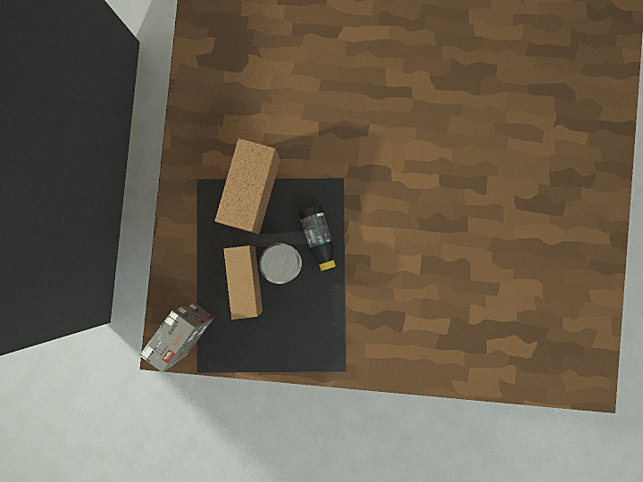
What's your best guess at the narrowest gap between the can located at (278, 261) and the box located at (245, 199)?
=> 4 cm
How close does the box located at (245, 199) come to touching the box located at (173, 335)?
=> 17 cm
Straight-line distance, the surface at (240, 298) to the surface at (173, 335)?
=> 14 cm
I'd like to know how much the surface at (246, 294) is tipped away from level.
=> 0 deg
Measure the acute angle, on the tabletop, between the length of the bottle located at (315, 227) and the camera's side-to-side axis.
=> 73 deg
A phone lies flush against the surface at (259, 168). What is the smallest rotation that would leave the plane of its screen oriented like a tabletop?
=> 0 deg
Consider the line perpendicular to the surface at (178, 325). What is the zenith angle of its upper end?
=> 0 deg
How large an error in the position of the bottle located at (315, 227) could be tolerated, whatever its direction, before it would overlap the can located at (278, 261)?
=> 2 cm
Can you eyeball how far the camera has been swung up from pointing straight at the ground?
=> 2 deg
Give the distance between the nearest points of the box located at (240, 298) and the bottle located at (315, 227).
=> 10 cm
